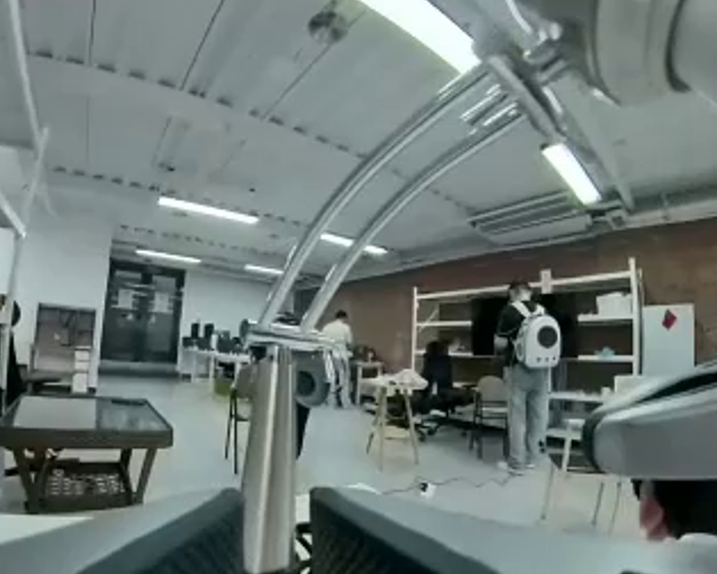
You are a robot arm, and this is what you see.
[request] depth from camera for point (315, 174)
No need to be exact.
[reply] ~367 cm
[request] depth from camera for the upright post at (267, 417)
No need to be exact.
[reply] ~17 cm
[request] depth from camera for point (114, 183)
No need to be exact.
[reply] ~346 cm
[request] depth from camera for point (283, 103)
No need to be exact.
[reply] ~255 cm
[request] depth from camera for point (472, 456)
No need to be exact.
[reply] ~315 cm
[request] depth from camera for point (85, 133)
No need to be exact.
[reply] ~248 cm
